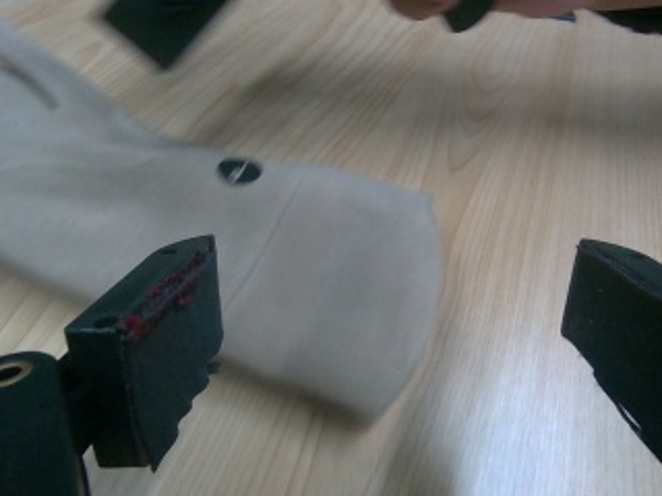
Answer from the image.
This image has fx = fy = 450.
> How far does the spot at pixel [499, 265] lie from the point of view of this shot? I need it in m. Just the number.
0.174
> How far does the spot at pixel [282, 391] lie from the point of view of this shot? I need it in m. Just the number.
0.140
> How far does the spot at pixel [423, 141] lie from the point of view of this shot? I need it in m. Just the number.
0.223
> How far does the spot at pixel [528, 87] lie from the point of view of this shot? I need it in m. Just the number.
0.259
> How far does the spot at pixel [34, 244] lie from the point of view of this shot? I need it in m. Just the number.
0.144
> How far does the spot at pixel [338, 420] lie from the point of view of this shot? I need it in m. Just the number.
0.134
